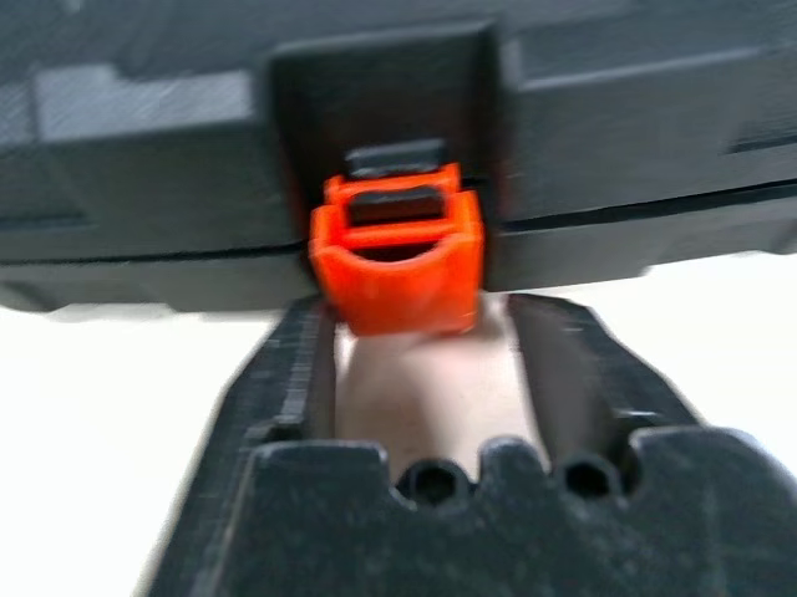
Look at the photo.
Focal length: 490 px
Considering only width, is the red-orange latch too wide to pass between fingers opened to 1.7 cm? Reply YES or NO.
YES

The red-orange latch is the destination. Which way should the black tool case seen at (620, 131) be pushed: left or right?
left

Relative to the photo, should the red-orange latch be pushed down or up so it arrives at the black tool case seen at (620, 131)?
up

